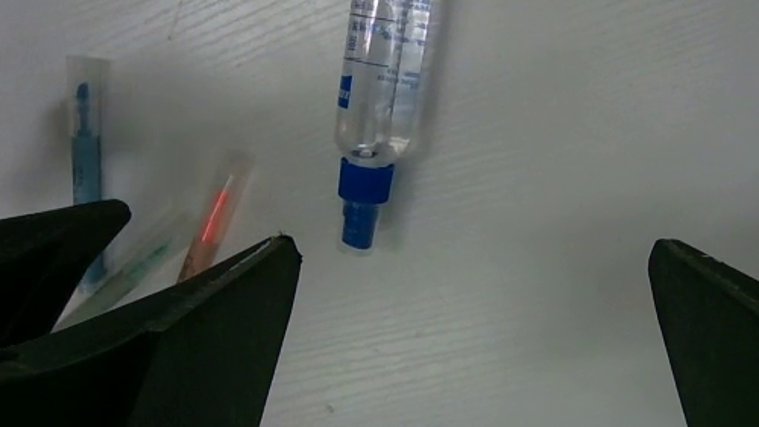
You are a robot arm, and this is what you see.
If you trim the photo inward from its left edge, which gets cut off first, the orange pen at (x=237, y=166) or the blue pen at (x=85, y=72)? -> the blue pen
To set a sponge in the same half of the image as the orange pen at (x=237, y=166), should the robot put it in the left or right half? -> left
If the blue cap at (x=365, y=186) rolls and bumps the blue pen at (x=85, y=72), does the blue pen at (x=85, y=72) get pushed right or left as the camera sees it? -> left
